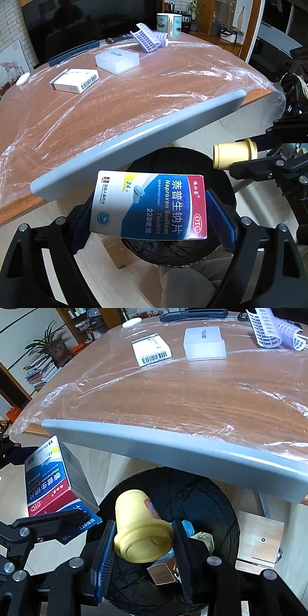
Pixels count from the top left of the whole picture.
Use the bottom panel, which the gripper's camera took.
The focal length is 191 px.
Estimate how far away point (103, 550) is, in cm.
8.6
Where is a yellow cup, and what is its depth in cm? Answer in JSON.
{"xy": [142, 529], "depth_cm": 9.7}
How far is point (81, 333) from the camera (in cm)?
153.5
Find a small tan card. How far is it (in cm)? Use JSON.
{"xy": [162, 573], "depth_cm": 35.9}
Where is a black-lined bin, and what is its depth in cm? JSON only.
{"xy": [216, 501], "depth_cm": 28.2}
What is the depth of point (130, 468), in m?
1.184
